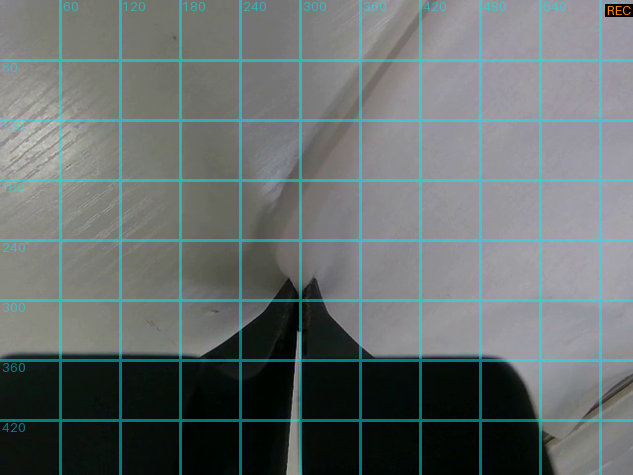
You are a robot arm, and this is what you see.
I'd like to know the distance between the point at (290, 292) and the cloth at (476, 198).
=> 8.4cm
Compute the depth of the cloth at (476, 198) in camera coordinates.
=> 15.5cm
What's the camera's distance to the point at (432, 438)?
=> 3.0cm
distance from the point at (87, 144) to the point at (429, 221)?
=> 11.8cm
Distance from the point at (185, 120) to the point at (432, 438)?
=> 10.2cm
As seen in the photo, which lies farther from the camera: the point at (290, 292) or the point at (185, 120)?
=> the point at (290, 292)
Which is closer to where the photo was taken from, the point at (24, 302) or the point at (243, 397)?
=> the point at (243, 397)
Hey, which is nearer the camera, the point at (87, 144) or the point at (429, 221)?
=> the point at (87, 144)
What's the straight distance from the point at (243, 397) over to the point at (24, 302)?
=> 10.9cm
